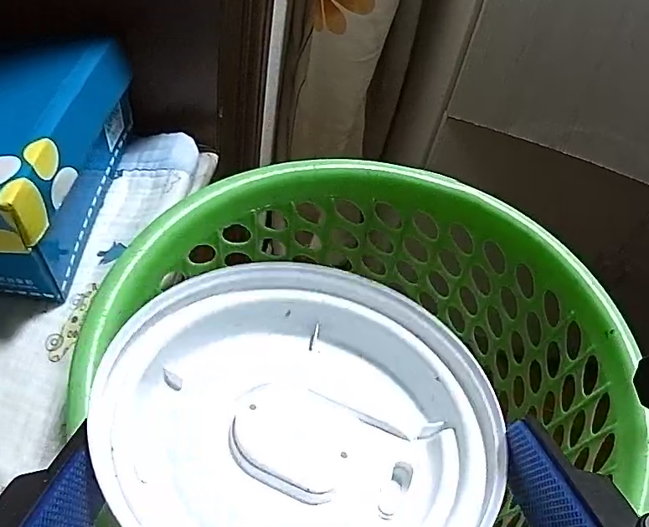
Input: Let me know the depth of the white plastic lid at x=296, y=449.
1) 12cm
2) 6cm
3) 3cm
4) 1cm
Output: 1) 12cm
Input: Let me know the depth of the green basket at x=585, y=299.
1) 26cm
2) 7cm
3) 48cm
4) 14cm
Output: 1) 26cm
Input: Let me know the depth of the spot at pixel x=22, y=110.
1) 36cm
2) 23cm
3) 57cm
Output: 2) 23cm
Input: Let me know the depth of the spot at pixel x=368, y=435.
1) 4cm
2) 7cm
3) 22cm
4) 12cm
Output: 4) 12cm
Input: Let me know the depth of the spot at pixel x=74, y=421.
1) 17cm
2) 27cm
3) 44cm
Output: 1) 17cm
Input: Let me know the depth of the spot at pixel x=356, y=374.
1) 13cm
2) 8cm
3) 21cm
4) 33cm
Output: 1) 13cm
Input: Is the spot at pixel x=50, y=507 at a shallower depth than the spot at pixel x=231, y=350?
1) No
2) Yes
Output: 2) Yes
